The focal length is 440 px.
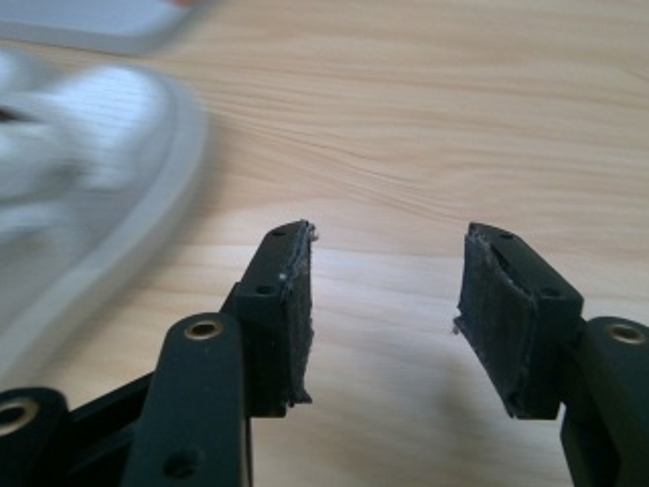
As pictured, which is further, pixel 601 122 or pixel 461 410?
pixel 601 122

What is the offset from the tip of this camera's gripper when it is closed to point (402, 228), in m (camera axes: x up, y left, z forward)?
(0.012, -0.012, 0.044)

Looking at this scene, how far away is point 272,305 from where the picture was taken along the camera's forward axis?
0.074 m

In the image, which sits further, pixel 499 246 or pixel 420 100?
pixel 420 100

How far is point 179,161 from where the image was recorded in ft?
0.547

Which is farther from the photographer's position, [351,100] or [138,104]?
[351,100]

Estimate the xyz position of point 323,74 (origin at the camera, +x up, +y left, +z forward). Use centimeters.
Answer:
(8.1, 0.0, 21.1)

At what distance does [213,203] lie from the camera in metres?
0.177

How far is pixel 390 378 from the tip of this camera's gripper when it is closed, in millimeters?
37

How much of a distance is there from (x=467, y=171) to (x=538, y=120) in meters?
0.040

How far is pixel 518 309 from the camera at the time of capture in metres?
0.075

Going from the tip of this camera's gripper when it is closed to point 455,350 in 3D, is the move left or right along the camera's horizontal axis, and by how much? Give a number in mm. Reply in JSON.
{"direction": "right", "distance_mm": 23}

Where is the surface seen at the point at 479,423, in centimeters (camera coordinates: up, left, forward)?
(-4.9, -4.2, 11.7)

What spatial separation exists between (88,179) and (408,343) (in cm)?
11.5

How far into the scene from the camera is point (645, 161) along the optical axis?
15.3 centimetres

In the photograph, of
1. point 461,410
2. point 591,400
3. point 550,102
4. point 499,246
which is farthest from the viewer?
point 550,102

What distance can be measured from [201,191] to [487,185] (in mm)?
112

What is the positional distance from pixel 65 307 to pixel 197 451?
0.410 feet

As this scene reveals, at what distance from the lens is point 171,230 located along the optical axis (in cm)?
17.1

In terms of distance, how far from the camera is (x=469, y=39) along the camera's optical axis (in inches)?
8.19

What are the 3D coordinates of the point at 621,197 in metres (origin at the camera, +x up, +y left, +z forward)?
(0.016, -0.104, 0.147)

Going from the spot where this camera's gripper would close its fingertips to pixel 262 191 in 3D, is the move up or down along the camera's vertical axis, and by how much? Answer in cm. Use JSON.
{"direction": "up", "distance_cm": 2.7}

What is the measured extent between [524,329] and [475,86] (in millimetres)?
146

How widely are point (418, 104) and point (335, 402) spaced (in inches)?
5.05

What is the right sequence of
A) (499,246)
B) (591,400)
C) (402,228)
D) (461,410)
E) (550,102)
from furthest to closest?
1. (550,102)
2. (402,228)
3. (461,410)
4. (499,246)
5. (591,400)

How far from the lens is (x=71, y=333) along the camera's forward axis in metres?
0.155

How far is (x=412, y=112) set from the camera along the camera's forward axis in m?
0.186
